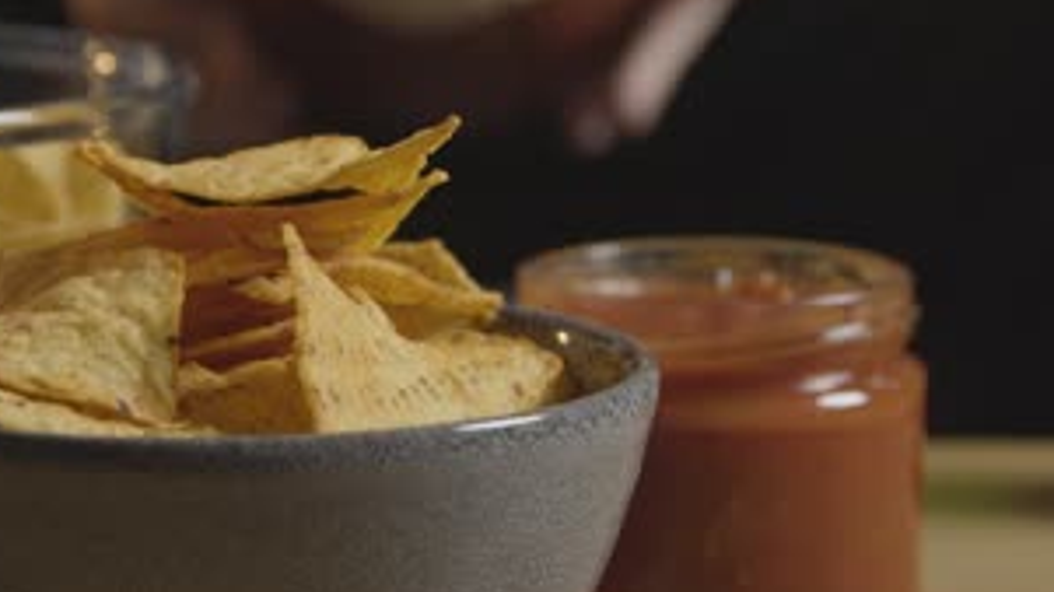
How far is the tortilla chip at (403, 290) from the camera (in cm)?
57.2
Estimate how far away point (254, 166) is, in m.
0.56
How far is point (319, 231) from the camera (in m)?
0.56
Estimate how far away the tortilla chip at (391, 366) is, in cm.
53.4
